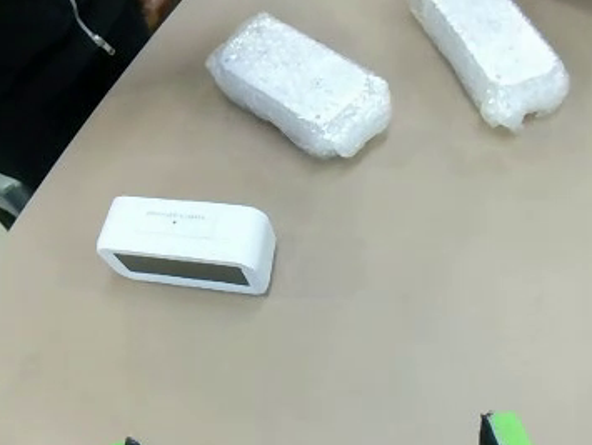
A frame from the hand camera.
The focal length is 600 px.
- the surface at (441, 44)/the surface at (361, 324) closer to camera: the surface at (361, 324)
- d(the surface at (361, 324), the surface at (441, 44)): 28.3 centimeters
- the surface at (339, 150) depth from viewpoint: 50.8 centimeters
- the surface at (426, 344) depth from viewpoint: 46.1 centimeters
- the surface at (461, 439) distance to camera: 42.6 centimeters
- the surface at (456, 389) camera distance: 44.3 centimeters
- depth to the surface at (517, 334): 45.3 centimeters
